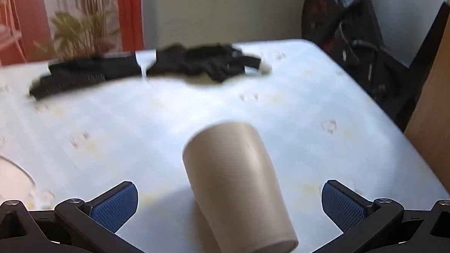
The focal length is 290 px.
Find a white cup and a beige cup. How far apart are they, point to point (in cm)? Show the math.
White cup: pixel (2, 180), depth ≈ 19.0 cm
Beige cup: pixel (226, 160), depth ≈ 20.8 cm
Gap across the image ≈ 20.3 cm
Depth gap = 20.8 − 19.0 = 1.8 cm
Distance = √(gap across the image² + depth gap²) = √(20.3² + 1.8²) = 20.4 cm
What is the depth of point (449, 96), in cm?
27.1
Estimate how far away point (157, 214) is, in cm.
23.8
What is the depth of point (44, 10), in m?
0.80
